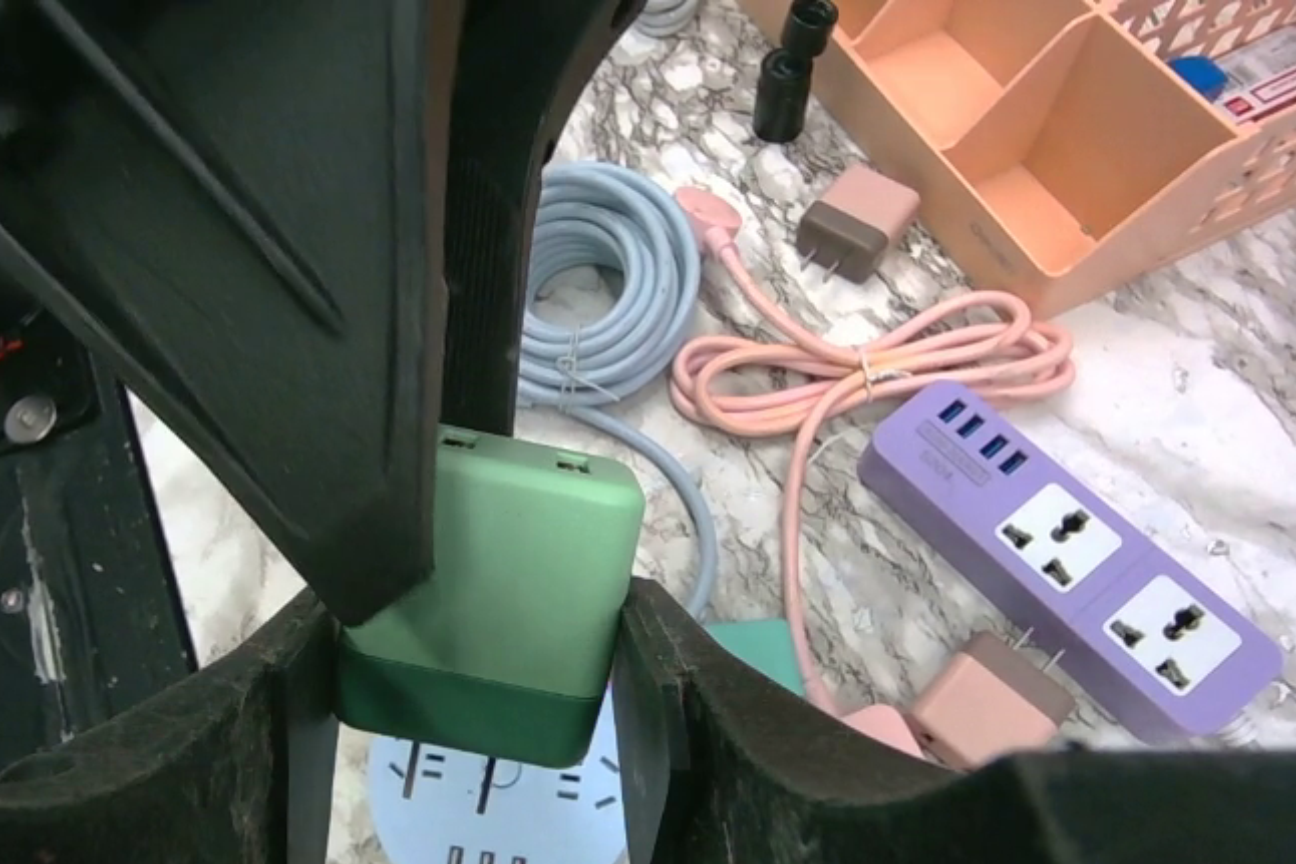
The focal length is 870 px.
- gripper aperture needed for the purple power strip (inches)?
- 2.2 inches
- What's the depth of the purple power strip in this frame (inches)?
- 12.2 inches
